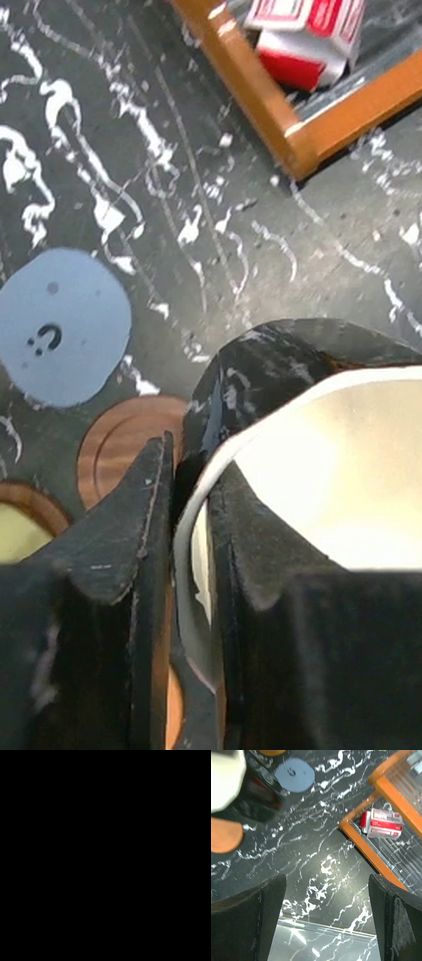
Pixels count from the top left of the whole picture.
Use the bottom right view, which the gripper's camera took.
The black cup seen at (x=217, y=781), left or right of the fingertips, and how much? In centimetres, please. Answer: Left: 9.1 centimetres.
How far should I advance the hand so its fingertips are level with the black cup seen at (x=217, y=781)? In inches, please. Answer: Around 2.4 inches.
